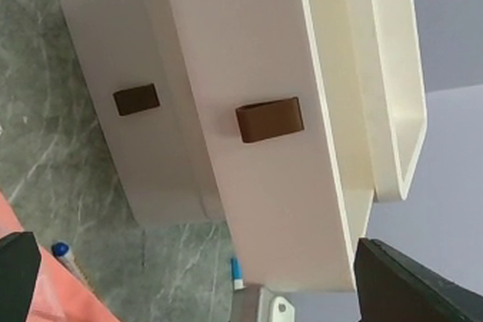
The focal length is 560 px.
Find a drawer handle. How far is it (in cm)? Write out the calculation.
Position in the image: (270, 119)
Edge pixels: (238, 126), (300, 113)
Span in pixels = √((300 - 238)² + (126 - 113)²) = 63 px
Real span ≈ 3.6 cm
Depth = focal length · real span / span in pixels = 560 · 3.6 / 63 = 32.0 cm
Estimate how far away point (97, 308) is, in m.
0.42
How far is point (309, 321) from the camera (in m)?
1.10
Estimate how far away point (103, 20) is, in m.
0.46
